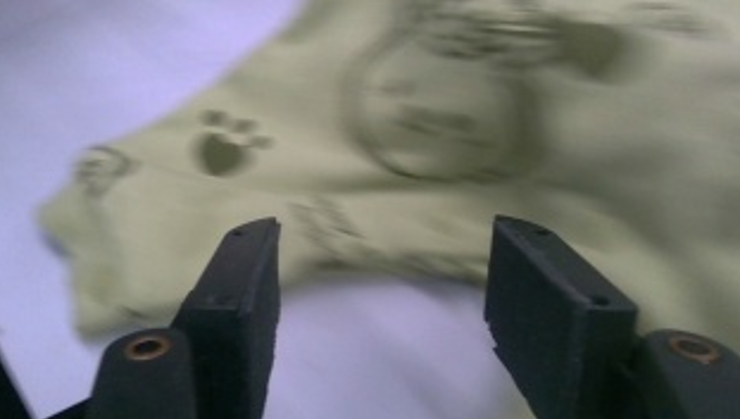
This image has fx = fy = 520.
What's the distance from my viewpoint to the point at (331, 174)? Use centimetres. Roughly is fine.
18
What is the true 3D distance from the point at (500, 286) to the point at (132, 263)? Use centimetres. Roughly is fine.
12
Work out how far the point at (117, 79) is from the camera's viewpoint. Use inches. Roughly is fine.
9
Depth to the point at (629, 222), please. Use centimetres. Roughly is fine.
17
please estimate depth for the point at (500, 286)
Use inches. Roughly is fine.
4
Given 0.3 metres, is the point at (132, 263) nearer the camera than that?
Yep.
